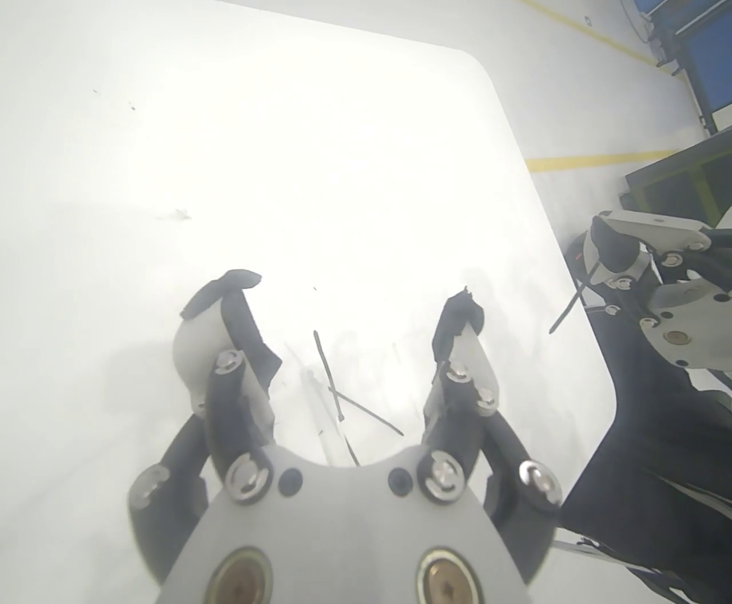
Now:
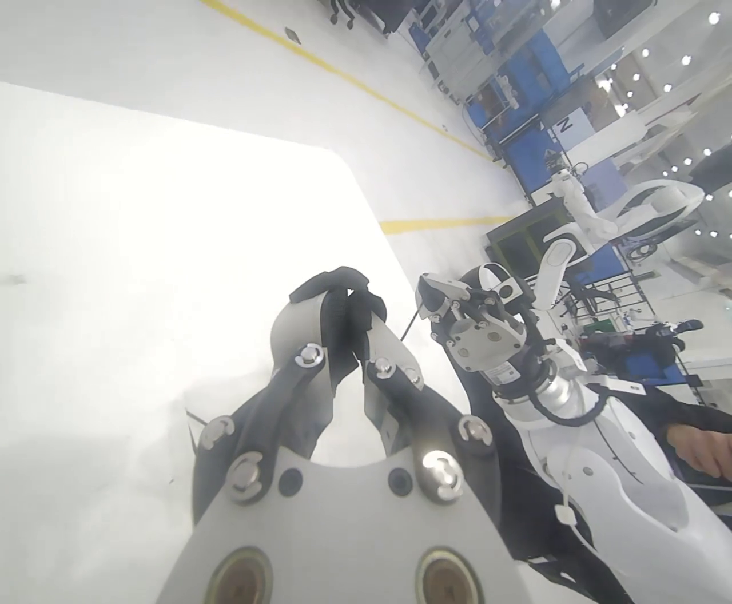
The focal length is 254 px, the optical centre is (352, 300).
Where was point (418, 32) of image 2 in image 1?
out of view
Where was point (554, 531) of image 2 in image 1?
[688, 549]
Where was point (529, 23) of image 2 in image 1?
out of view
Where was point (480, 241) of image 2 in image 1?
[614, 186]
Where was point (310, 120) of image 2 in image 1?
[408, 35]
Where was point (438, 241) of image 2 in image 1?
[555, 187]
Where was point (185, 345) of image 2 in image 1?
[325, 295]
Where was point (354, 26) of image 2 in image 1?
out of view
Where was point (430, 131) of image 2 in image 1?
[566, 29]
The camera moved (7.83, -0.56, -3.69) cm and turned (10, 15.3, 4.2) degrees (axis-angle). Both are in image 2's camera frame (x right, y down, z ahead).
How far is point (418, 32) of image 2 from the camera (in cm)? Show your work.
In image 1: out of view, so can't triangulate
Depth by eye ≈ 477.4 cm
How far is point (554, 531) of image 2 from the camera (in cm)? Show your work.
In image 1: (688, 549)
Lens distortion: small
Without the rotation = (688, 549) rotated by (-10, -15.3, -4.2) degrees = (598, 539)
Parallax in x = 598 − 554 = 44 px
Pixels from centre = 598 − 352 = 246 px
Depth = (focal length × move right − pixels from centre × move ahead) / parallax = (254 × 7.83 − 246 × (-3.69)) / 44 = (1988.82 − (-907.74)) / 44 = 2896.56 / 44 = 65.8 cm
